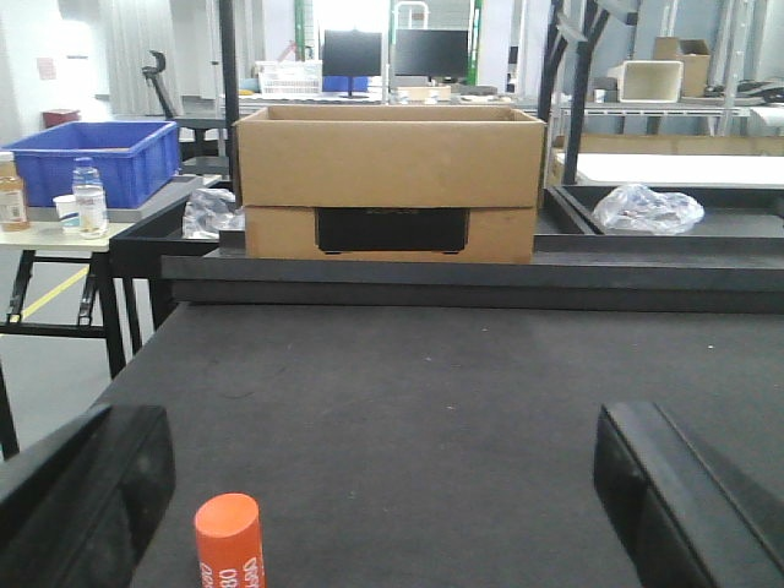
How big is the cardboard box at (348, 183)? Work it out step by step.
True size: about 45.0 cm
Edge pixels: (241, 182), (539, 185)
Apparent size = sqrt((539 - 241)^2 + (185 - 182)^2) = 298 px
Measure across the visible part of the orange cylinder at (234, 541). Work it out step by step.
True size: about 4.4 cm
Edge pixels: (198, 544), (261, 539)
Apparent size = sqrt((261 - 198)^2 + (544 - 539)^2) = 63 px
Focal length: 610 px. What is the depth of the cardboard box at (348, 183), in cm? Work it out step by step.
Distance = focal length * true size / apparent size = 610 * 45.0 / 298 = 92.1 cm
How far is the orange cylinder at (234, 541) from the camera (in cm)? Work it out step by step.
Distance = focal length * true size / apparent size = 610 * 4.4 / 63 = 42.6 cm
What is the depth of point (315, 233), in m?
0.962
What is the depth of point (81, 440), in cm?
9.3
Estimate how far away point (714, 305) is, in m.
0.964
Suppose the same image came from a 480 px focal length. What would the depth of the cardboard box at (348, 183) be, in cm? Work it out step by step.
Distance = focal length * true size / apparent size = 480 * 45.0 / 298 = 72.5 cm
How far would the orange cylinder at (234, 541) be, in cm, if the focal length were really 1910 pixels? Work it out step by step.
Distance = focal length * true size / apparent size = 1910 * 4.4 / 63 = 133.4 cm
